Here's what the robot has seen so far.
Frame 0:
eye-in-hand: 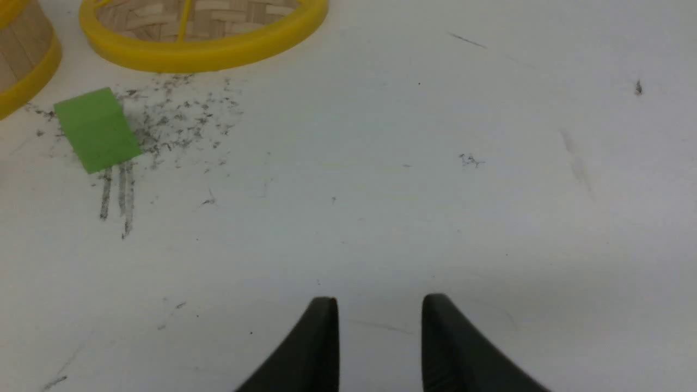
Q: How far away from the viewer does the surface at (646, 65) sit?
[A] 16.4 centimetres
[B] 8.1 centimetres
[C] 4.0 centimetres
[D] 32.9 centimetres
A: D
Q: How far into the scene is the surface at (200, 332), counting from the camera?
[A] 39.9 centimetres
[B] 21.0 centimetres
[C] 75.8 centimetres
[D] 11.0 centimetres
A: B
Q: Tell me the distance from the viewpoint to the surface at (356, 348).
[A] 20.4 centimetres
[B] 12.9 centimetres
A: A
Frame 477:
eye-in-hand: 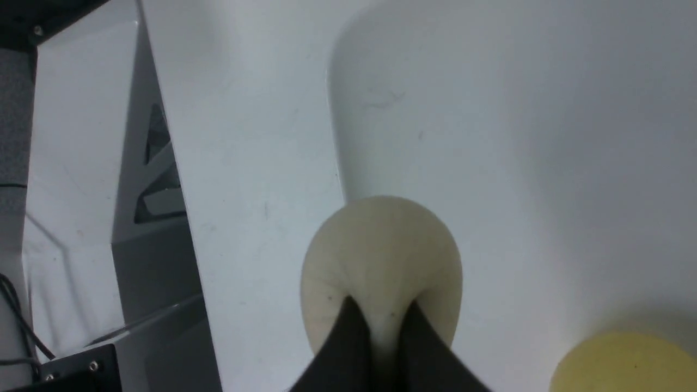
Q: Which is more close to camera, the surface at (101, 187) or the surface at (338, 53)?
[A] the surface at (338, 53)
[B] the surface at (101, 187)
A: A
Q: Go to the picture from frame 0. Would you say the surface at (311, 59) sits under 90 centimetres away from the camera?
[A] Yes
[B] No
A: A
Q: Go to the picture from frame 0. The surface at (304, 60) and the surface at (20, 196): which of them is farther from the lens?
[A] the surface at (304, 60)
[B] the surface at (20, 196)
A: A
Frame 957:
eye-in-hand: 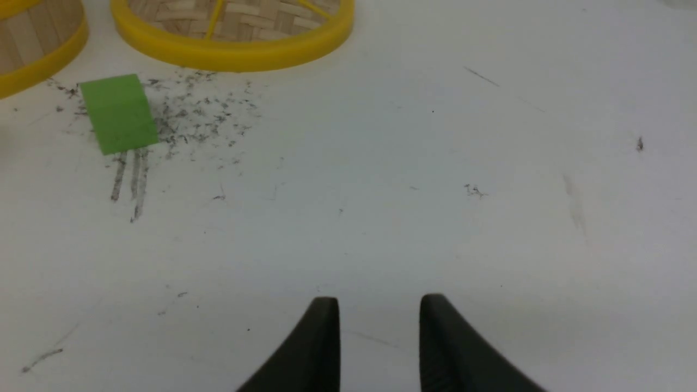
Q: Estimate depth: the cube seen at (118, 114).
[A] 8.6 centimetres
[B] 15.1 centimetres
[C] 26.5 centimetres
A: C
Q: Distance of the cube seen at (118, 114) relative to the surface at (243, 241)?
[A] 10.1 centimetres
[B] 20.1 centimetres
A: A
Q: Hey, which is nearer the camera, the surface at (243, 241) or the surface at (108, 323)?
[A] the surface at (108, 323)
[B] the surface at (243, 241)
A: A
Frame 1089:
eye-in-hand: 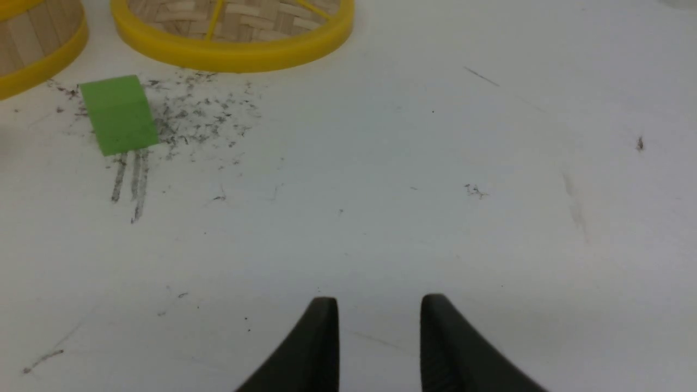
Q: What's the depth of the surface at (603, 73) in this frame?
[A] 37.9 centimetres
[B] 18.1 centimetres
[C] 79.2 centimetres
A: A
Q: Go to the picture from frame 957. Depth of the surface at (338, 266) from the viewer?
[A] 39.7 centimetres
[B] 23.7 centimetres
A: B
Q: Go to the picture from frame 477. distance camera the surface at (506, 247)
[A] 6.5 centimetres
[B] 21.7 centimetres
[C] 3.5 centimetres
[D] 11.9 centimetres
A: B
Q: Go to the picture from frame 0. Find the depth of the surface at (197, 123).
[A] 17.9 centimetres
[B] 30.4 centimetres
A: B
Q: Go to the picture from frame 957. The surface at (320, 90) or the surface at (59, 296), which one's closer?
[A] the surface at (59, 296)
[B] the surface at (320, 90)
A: A
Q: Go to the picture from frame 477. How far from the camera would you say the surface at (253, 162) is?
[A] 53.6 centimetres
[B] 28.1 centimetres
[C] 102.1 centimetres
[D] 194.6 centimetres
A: B
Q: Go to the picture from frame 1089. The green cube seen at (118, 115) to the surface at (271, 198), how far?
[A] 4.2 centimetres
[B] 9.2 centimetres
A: B
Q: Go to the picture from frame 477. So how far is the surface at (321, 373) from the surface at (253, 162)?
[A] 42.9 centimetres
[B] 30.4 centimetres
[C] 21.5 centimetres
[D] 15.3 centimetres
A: C
